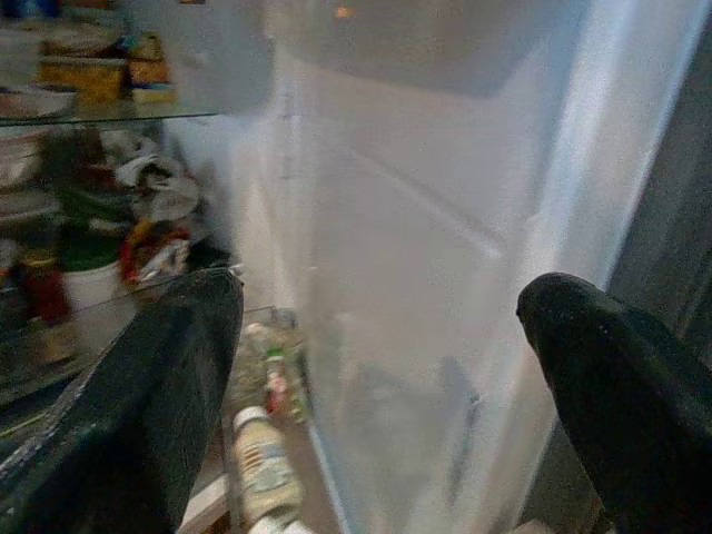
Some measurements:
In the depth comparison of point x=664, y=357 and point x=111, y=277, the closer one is point x=664, y=357.
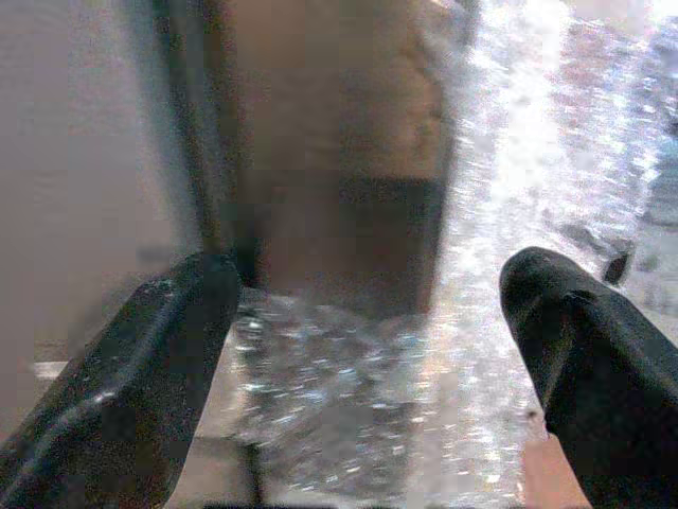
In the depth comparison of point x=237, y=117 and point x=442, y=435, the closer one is point x=237, y=117.
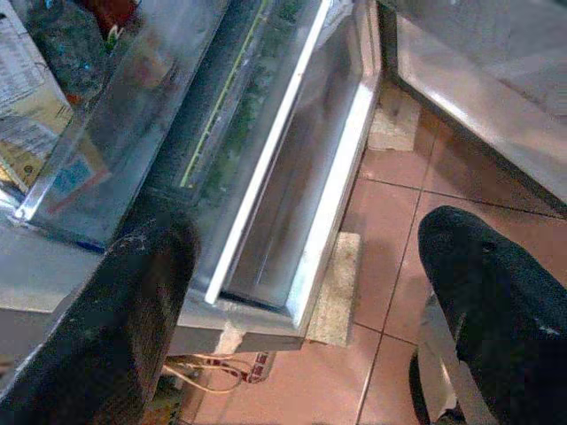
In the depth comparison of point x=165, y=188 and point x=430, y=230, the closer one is point x=430, y=230.
